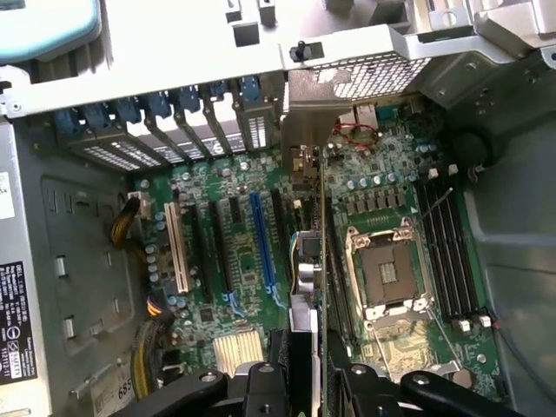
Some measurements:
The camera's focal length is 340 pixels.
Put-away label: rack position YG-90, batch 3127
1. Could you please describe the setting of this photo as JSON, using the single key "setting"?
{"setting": "inside an open desktop computer case"}
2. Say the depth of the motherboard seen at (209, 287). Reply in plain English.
The depth of the motherboard seen at (209, 287) is 33.0 cm.
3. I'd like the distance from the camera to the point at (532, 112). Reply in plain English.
The distance from the camera to the point at (532, 112) is 23.2 cm.
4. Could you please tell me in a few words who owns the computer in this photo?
I can't tell from the photo.
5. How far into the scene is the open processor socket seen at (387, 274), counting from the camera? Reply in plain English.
The range from the camera to the open processor socket seen at (387, 274) is 33.5 cm.
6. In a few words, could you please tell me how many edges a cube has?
Twelve edges
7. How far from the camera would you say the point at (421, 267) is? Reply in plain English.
In this image, the depth of the point at (421, 267) is roughly 33.7 cm.
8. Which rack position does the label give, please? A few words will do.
Rack position YG-90
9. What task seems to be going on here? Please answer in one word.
Assembly
